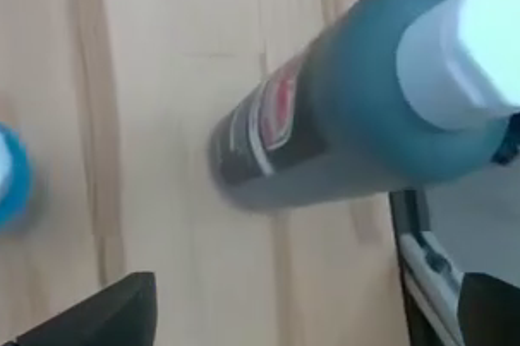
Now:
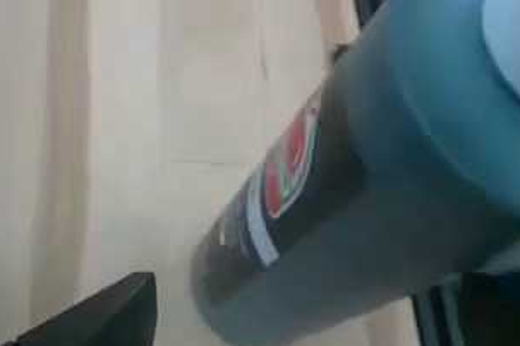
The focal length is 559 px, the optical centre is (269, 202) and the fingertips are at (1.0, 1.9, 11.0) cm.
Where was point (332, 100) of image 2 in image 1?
[303, 84]
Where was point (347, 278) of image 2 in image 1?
[322, 191]
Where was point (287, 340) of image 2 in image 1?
[285, 210]
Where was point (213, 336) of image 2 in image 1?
[228, 206]
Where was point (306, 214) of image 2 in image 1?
[290, 155]
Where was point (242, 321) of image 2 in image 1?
[251, 199]
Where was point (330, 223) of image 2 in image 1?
[307, 163]
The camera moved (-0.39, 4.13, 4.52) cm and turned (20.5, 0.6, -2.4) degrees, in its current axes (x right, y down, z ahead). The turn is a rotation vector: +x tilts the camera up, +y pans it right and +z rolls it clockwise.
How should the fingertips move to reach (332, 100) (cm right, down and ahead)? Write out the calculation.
In image 1: (303, 84)
Lens distortion: small
Corrected for the turn = (303, 84) rotated by (-20.5, -0.6, 2.4) degrees = (297, 288)
Parallax in y = 288 - 100 = 188 px
Pixels from centre = 288 - 202 = 86 px
Depth = (focal length · move down - pixels from centre · move ahead) / parallax = (559 · 4.13 - 86 · 4.52) / 188 = (2308.67 - 388.72) / 188 = 1919.95 / 188 = 10.2 cm
Right of the camera = (x - centre x) · depth / focal length = (332 - 269) · 10.2 / 559 = 1.1 cm
Down from the camera = (y - centre y) · depth / focal length = (100 - 202) · 10.2 / 559 = -1.9 cm
From the fingertips = (right, down, depth) - fingertips = (1.1, -1.9, 10.2) - (1.0, 1.9, 11.0) = (0.1, -3.8, -0.8) cm
Would closing now pinch that exact spot? no
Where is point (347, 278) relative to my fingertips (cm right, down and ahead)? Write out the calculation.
In image 1: (322, 191)
Lens distortion: small
Corrected for the turn = (322, 191) rotated by (-20.5, -0.6, 2.4) degrees = (315, 401)
Parallax in y = 401 - 278 = 123 px
Pixels from centre = 401 - 202 = 199 px
Depth = (focal length · move down - pixels from centre · move ahead) / parallax = (559 · 4.13 - 199 · 4.52) / 123 = (2308.67 - 899.48) / 123 = 1409.19 / 123 = 11.5 cm
Right of the camera = (x - centre x) · depth / focal length = (347 - 269) · 11.5 / 559 = 1.6 cm
Down from the camera = (y - centre y) · depth / focal length = (278 - 202) · 11.5 / 559 = 1.6 cm
From the fingertips = (right, down, depth) - fingertips = (1.6, 1.6, 11.5) - (1.0, 1.9, 11.0) = (0.6, -0.3, 0.5) cm
Would closing now pinch that exact spot? maybe
